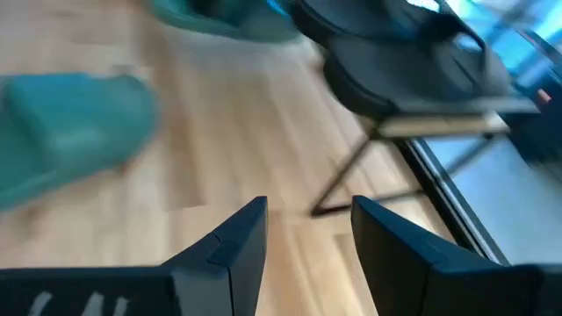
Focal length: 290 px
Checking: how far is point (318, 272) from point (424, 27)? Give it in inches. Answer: 11.6
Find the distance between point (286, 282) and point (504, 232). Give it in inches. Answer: 77.7
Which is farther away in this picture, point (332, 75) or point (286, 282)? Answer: point (286, 282)
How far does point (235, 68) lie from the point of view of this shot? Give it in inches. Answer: 18.0
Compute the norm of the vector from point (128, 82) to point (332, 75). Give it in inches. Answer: 10.1
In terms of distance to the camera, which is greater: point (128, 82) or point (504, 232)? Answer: point (504, 232)
